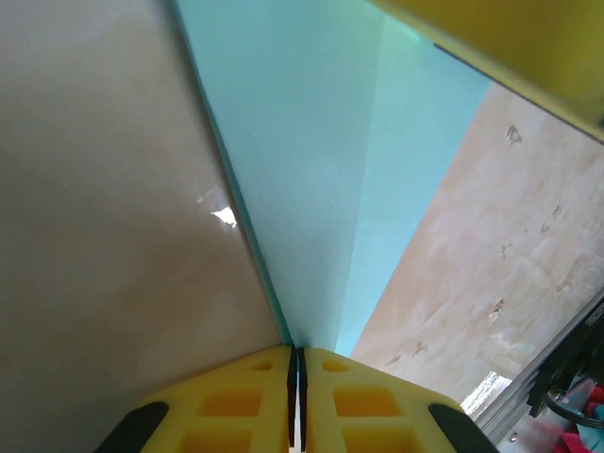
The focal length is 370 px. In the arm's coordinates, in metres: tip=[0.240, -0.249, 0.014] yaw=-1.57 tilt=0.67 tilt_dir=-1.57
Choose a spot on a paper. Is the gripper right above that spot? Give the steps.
Paper: at (302, 142)
Where the gripper would land: (293, 360)
Gap right in the image ≈ 0.001 m
Gap up in the image ≈ 0.056 m
Image right, in the arm's axes = (cos(yaw), sin(yaw)) = (cos(-1.57), sin(-1.57)) = (0.001, -1.000)
Image up, in the arm's axes = (-sin(yaw), cos(yaw)) = (1.000, 0.001)
Move = gap right * image right + gap up * image up = 0.001 * (0.001, -1.000) + 0.056 * (1.000, 0.001) = (0.056, -0.001) m
Goal = tip + move = (0.240, -0.249) + (0.056, -0.001) = (0.296, -0.250) m
Length of the move = sqrt(0.056^2 + (-0.001)^2) = 0.056 m
Lined up (within 0.02 m)? 0.056 >= 0.02, so no
